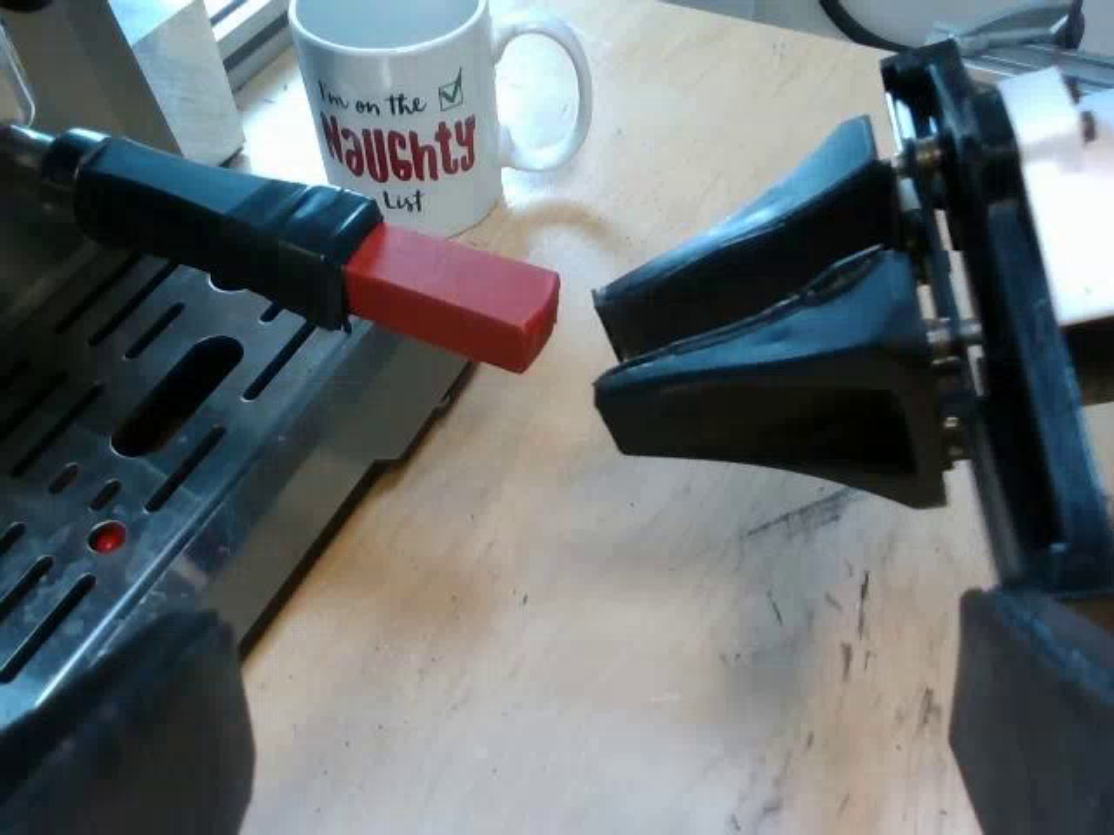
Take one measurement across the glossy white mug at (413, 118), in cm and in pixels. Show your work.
Physical size ≈ 12.1 cm
Opposite edges: (315, 118), (589, 118)
Apparent size = 589 - 315 = 274 px
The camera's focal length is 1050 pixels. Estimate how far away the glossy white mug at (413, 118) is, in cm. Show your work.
Distance from the camera = focal length × physical size / apparent size = 1050 × 12.1 / 274 = 46.4 cm
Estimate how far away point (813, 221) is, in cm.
22.7
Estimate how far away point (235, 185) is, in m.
0.251
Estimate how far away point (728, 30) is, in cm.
59.8
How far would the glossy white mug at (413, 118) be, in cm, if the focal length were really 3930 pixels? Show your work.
Distance from the camera = focal length × physical size / apparent size = 3930 × 12.1 / 274 = 173.6 cm
